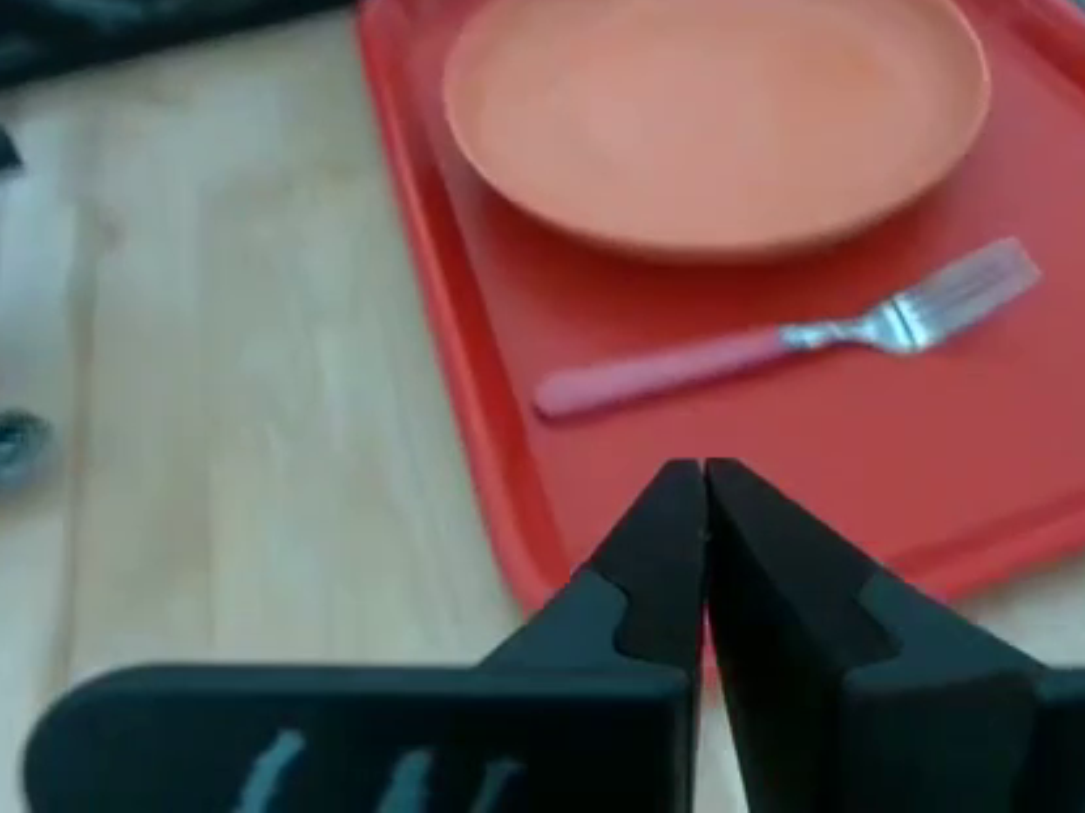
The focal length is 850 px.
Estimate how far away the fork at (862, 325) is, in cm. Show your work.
Actual span ~ 20.6 cm
Edge pixels: (551, 418), (1040, 272)
Span in pixels = sqrt((1040 - 551)**2 + (418 - 272)**2) = 510 px
Distance = focal length * actual span / span in pixels = 850 * 20.6 / 510 = 34.3 cm
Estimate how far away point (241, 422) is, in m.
0.327
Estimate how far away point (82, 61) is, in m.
0.480
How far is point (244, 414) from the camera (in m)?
0.329
